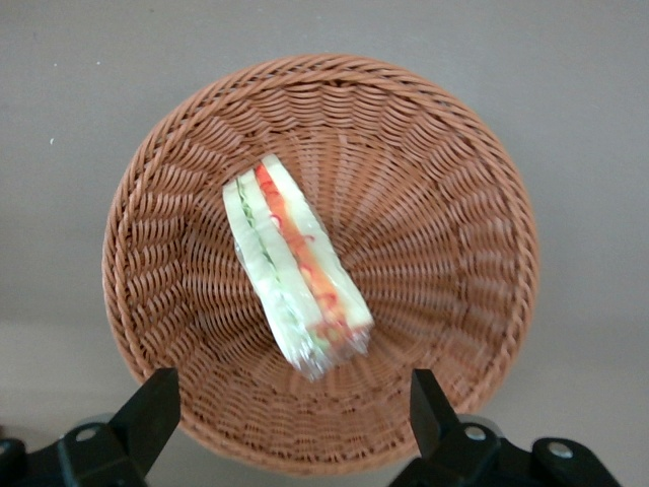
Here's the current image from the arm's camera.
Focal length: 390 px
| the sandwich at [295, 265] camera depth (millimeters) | 216 |
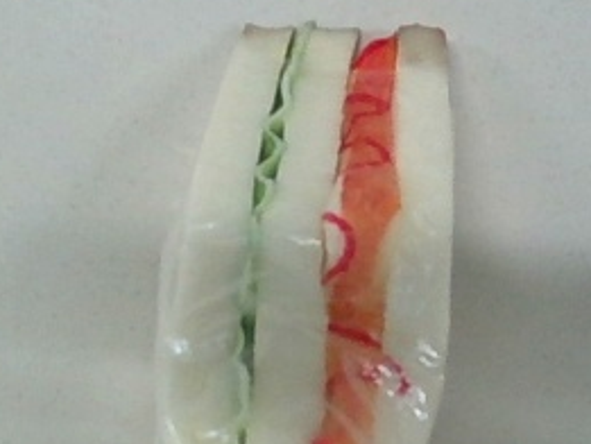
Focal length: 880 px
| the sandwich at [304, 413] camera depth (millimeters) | 145 |
